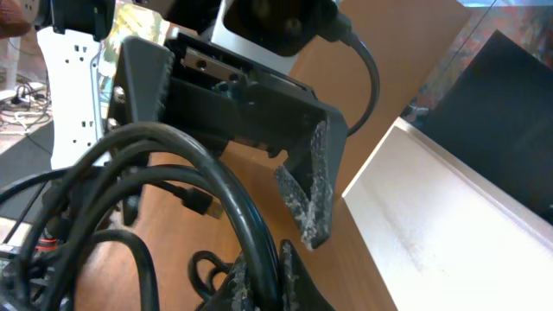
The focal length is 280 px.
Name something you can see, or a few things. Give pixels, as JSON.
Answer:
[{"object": "cable", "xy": [251, 225]}]

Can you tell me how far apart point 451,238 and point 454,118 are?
550 mm

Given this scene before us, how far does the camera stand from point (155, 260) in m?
0.536

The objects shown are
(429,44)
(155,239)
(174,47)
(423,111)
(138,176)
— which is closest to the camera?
(138,176)

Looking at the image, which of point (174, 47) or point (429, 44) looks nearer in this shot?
point (174, 47)

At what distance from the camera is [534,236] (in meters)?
0.536

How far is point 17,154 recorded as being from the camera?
59.9 centimetres

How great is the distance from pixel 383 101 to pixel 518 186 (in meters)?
0.756

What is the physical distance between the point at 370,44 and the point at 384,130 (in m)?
0.333

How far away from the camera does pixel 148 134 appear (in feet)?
0.347

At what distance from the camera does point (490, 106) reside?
103.1cm

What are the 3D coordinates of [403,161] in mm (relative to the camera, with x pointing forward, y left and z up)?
(941, -436, -26)

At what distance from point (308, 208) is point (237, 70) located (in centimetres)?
9.1

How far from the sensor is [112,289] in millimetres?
456

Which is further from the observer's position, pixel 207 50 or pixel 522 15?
pixel 522 15

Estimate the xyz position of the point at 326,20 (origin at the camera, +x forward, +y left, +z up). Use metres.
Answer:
(0.141, -0.026, 0.068)

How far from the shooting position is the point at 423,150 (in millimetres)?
879

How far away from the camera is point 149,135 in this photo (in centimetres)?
10.5
